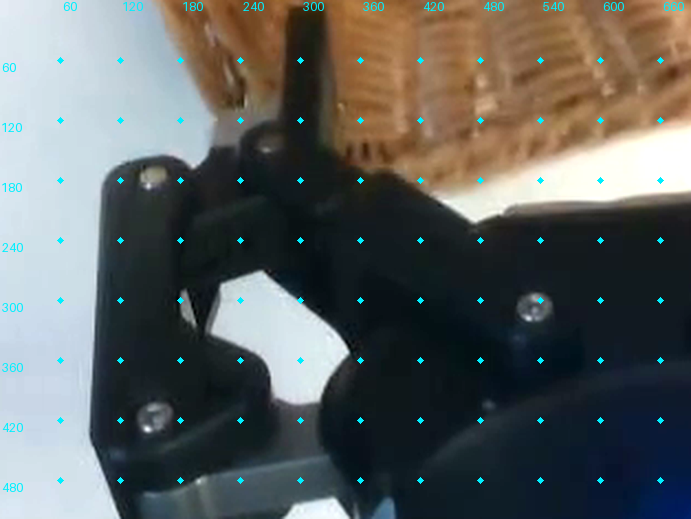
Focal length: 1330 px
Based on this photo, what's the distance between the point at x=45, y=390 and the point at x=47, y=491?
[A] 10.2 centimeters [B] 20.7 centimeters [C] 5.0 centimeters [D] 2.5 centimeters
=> C
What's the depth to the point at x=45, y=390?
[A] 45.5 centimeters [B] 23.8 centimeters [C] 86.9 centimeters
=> A
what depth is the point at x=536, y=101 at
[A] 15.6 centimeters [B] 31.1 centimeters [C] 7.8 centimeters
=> B
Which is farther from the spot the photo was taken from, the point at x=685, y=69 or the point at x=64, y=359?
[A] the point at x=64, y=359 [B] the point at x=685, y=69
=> A
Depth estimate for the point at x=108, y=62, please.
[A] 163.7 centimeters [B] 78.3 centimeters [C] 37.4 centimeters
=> C
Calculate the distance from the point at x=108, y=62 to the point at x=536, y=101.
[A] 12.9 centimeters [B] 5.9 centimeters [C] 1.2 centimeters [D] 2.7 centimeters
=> A
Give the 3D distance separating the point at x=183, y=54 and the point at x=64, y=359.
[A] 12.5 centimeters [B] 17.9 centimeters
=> B
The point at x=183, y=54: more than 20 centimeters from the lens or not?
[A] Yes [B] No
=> A
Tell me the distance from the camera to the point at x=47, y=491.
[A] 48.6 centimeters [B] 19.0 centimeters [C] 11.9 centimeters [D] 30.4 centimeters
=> A
